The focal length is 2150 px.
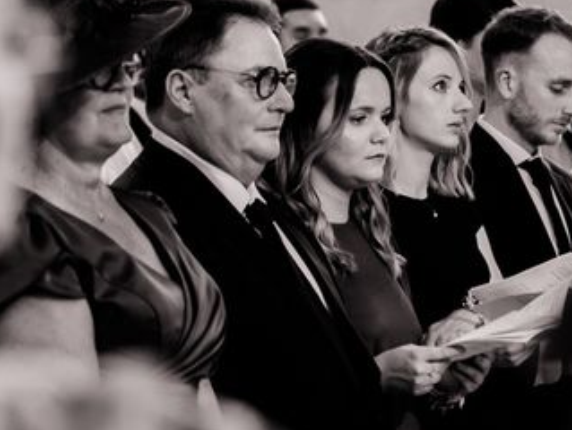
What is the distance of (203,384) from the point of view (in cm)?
403

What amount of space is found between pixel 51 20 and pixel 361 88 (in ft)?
4.67

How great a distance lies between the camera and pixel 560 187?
623cm

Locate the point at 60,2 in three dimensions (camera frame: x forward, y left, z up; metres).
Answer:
(3.86, 0.40, 0.38)

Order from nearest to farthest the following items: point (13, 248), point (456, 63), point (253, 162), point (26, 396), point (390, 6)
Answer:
1. point (26, 396)
2. point (13, 248)
3. point (253, 162)
4. point (456, 63)
5. point (390, 6)

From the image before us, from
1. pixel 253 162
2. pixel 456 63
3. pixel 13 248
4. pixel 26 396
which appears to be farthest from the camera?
pixel 456 63

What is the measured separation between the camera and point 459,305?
18.0 feet

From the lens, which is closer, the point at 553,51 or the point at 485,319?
the point at 485,319

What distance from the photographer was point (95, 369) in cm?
358

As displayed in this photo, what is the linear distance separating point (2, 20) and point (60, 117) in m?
2.52

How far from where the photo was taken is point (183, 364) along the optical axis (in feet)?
12.6

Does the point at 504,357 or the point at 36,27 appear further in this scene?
the point at 504,357

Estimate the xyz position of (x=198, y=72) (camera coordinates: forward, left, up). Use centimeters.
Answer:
(467, 19, 31)

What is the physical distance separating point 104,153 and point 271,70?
883 mm

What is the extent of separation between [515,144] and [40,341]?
2.90 meters

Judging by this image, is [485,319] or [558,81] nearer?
[485,319]

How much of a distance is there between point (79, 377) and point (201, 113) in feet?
10.8

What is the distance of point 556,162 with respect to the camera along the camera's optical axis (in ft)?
22.9

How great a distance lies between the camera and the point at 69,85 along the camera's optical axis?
3.84 m

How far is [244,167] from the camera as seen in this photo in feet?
15.1

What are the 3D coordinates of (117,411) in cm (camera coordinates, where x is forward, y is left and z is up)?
(133, 10, -12)

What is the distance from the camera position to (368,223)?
5231mm

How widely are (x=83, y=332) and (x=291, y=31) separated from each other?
4.68 m
